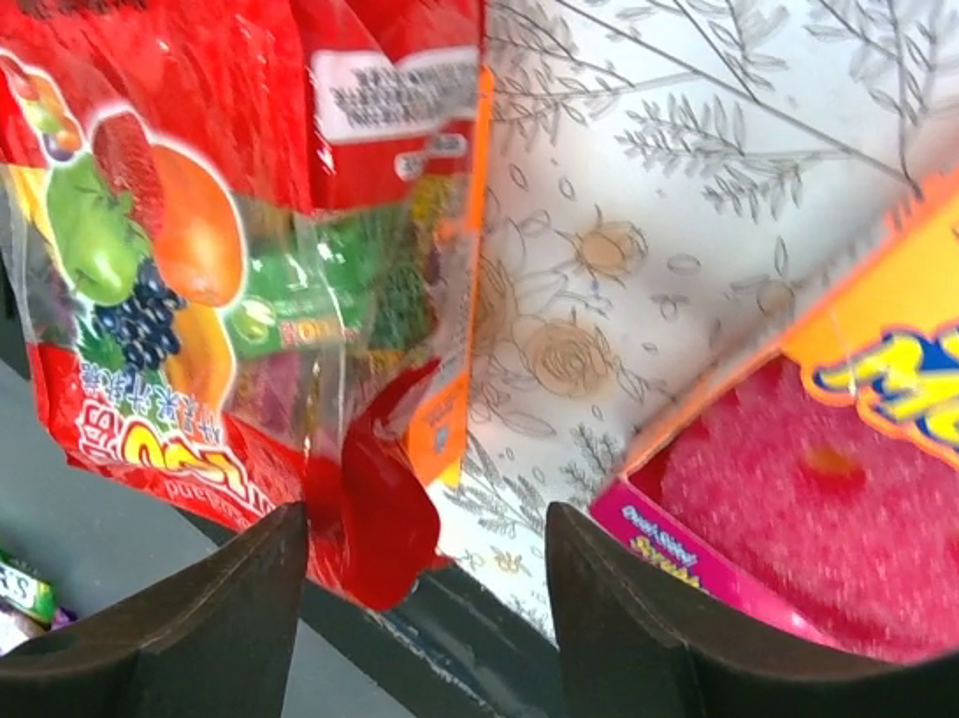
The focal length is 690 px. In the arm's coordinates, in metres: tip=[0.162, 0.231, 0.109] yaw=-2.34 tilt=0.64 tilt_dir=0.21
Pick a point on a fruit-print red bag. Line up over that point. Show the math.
Fruit-print red bag: at (229, 179)
Spot straight below the gripper: (587, 357)
Gap right in the image ~ -0.046 m
Gap up in the image ~ 0.065 m
Image right, in the arm's axes = (cos(yaw), sin(yaw)) = (cos(-2.34), sin(-2.34)) = (-0.696, -0.718)
Image up, in the arm's axes = (-sin(yaw), cos(yaw)) = (0.718, -0.696)
Move = gap right * image right + gap up * image up = -0.046 * (-0.696, -0.718) + 0.065 * (0.718, -0.696) = (0.079, -0.012) m
New position = tip + move = (0.162, 0.231) + (0.079, -0.012) = (0.241, 0.219) m
Distance to move = sqrt(0.079**2 + (-0.012)**2) = 0.080 m
Lined up to begin with (within 0.02 m)? 0.080 >= 0.02, so no
